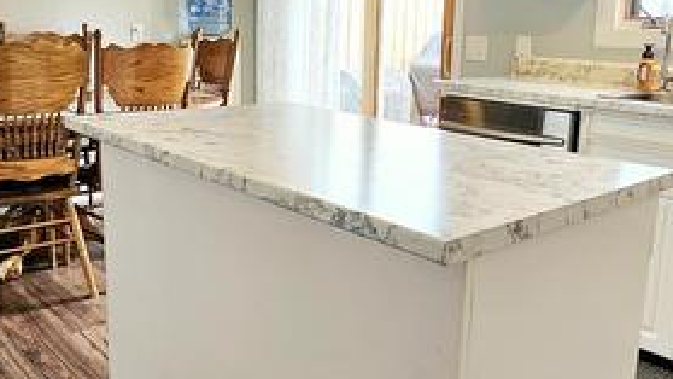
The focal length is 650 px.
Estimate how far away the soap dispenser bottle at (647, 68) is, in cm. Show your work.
Edges: (648, 42), (648, 94)
Actual span ~ 20.9 cm
Span in the image = 94 - 42 = 52 px
Distance from the camera = focal length * actual span / span in the image = 650 * 20.9 / 52 = 261.2 cm
